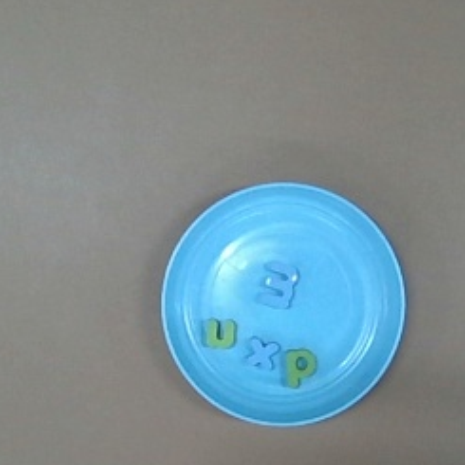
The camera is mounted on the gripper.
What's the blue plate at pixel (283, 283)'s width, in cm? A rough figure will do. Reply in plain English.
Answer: The physical width of the blue plate at pixel (283, 283) comes out to 20 centimetres.
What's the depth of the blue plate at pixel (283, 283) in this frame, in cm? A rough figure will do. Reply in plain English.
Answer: The depth of the blue plate at pixel (283, 283) is 62 centimetres.
